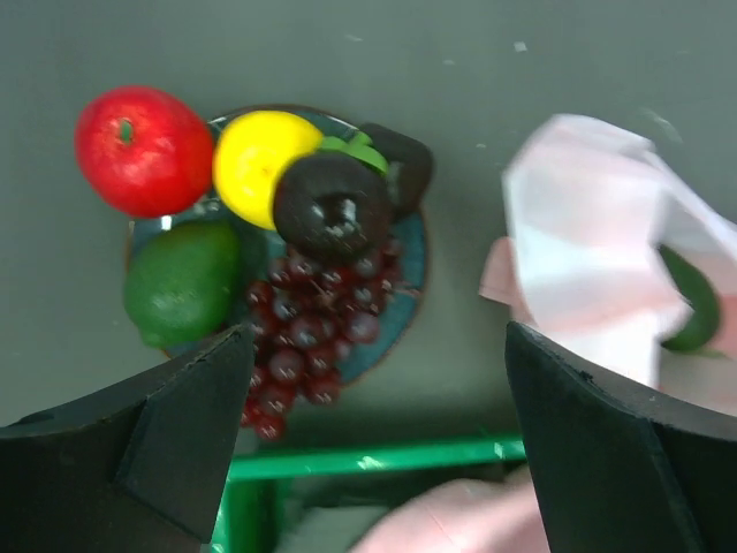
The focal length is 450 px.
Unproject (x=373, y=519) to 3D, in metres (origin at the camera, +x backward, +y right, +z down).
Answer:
(-0.282, -0.001, 0.152)

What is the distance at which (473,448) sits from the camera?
0.290 meters

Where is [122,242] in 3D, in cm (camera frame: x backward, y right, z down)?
(-33.4, -18.8, -2.6)

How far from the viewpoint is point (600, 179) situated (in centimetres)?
17.7

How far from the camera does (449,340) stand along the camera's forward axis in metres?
0.353

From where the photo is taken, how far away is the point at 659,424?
68mm

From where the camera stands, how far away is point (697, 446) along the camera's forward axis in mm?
59

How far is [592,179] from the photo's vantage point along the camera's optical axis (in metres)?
0.177

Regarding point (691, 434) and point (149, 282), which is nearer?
point (691, 434)

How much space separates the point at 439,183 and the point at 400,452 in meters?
0.202

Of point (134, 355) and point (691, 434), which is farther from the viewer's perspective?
point (134, 355)

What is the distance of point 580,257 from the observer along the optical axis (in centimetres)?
18.7

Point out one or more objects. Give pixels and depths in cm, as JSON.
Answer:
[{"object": "red round fruit", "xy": [144, 149], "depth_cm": 25.0}, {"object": "dark brown fruit", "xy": [334, 205], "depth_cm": 22.6}, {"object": "yellow citrus", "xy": [263, 161], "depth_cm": 26.6}, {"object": "green avocado", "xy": [184, 282], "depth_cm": 26.9}, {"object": "small teal dish", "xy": [412, 264], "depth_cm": 32.7}]

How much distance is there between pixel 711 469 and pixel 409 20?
0.383 meters

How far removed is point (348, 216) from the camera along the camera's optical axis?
0.229 m

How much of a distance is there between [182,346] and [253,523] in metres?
0.132

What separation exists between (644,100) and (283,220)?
333 mm

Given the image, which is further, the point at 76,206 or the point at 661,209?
the point at 76,206
